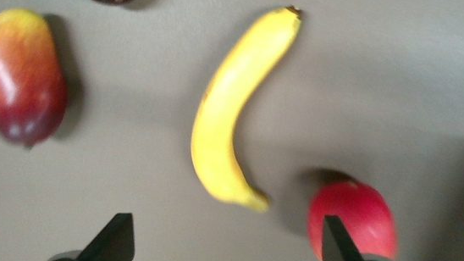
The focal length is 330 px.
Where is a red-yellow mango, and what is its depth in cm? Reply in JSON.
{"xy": [19, 76], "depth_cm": 26.8}
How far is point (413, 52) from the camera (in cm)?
29.0
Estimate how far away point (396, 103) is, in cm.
30.1
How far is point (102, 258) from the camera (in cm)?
12.0
